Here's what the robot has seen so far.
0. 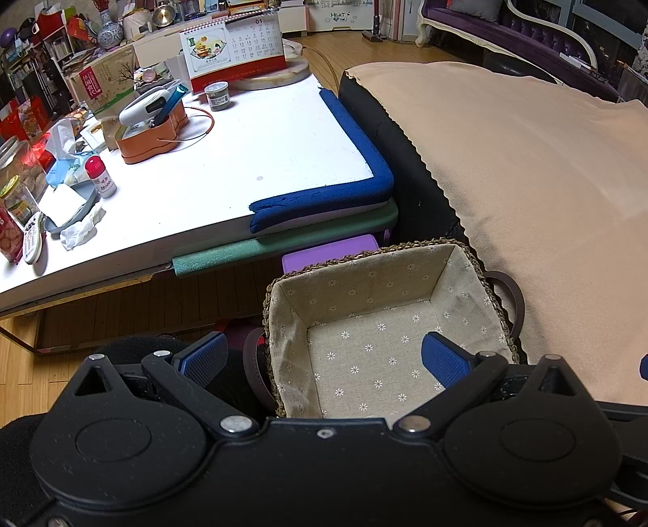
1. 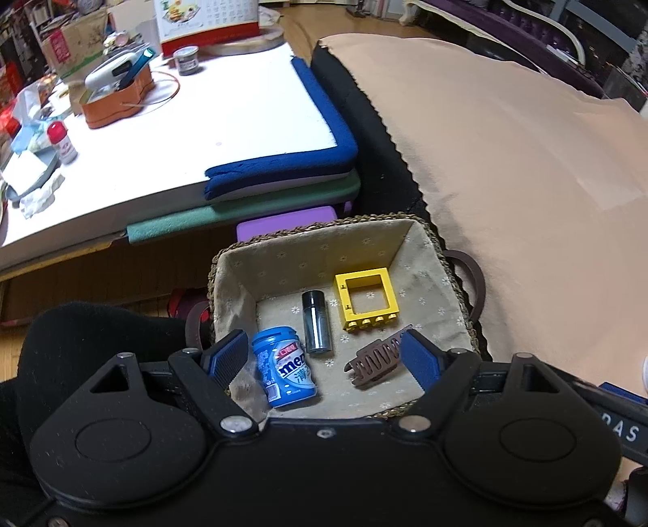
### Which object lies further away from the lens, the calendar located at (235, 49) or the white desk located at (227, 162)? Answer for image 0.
The calendar.

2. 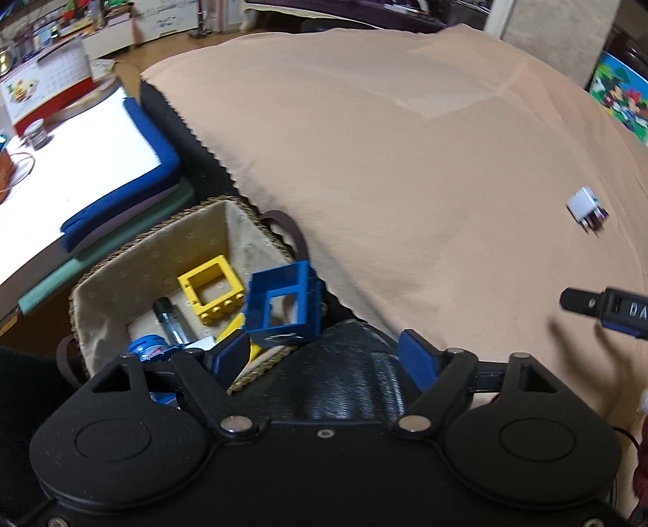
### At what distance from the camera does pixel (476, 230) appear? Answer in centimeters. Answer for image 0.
Maybe 30.8 cm.

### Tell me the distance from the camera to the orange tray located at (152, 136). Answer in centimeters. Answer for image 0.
47.2 cm, roughly.

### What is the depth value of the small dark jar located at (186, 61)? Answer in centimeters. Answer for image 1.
Looks like 48.4 cm.

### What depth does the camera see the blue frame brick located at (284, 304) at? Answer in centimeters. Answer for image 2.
The depth is 30.4 cm.

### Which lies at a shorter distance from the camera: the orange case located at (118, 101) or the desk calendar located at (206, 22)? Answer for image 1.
Should be the orange case.

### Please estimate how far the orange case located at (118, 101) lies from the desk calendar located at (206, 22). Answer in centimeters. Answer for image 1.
28.4 cm or so.

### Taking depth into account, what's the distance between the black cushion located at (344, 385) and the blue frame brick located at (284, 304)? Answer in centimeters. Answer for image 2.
My estimate is 12.4 cm.

